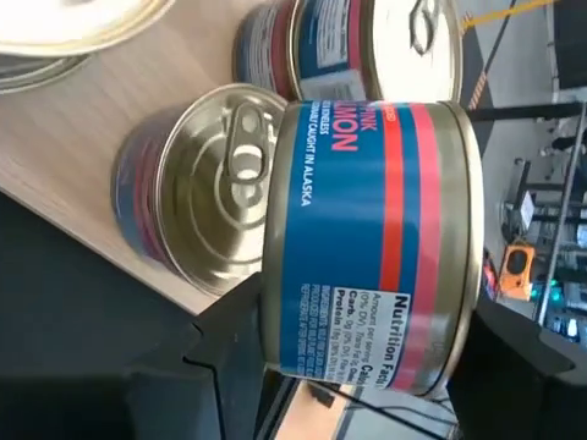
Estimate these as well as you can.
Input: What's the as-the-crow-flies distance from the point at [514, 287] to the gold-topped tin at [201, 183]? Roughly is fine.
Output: about 3.96 m
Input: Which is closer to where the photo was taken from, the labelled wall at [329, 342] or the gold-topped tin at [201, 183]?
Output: the labelled wall
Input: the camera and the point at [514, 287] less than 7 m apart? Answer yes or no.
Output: yes
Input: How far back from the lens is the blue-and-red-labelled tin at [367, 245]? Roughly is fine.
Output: about 0.08 m
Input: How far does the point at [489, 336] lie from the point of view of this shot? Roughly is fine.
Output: about 0.07 m
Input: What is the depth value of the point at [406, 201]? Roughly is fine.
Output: about 0.08 m
